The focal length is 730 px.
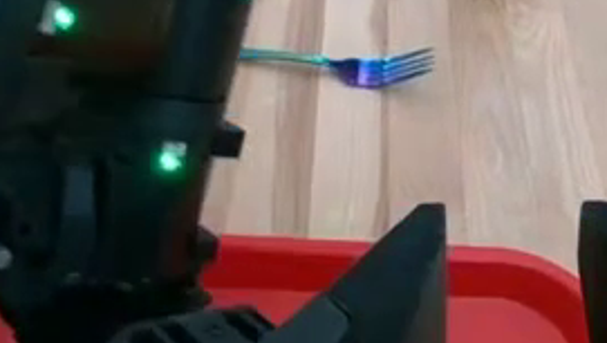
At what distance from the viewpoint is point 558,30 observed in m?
0.524

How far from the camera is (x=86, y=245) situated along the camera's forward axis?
215 millimetres

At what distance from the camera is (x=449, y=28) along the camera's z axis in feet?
1.715

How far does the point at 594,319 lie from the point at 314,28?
17.46 inches

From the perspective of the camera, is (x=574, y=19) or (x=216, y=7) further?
(x=574, y=19)

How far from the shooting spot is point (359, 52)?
50.6 cm

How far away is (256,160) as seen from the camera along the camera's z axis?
454 millimetres

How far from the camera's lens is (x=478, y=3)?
538 mm

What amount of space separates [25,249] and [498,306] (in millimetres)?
265

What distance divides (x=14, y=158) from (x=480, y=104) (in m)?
0.340

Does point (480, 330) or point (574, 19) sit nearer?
point (480, 330)

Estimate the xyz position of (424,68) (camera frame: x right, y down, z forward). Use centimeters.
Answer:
(8.5, -7.2, 49.7)

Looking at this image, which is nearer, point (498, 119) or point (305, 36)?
point (498, 119)

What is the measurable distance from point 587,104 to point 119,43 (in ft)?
1.236

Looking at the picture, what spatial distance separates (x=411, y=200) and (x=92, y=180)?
25.5 cm

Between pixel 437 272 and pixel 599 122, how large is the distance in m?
0.432

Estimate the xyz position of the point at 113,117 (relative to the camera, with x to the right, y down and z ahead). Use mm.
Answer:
(-52, -16, 214)

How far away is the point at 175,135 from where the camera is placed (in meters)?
0.220

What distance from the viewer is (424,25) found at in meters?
0.524

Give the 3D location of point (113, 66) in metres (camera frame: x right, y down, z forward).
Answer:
(-0.049, -0.028, 0.200)

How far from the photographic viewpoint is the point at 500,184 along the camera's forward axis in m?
0.443

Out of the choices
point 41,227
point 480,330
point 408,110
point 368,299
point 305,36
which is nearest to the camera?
point 368,299

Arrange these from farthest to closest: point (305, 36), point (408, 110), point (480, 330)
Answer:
point (305, 36)
point (408, 110)
point (480, 330)
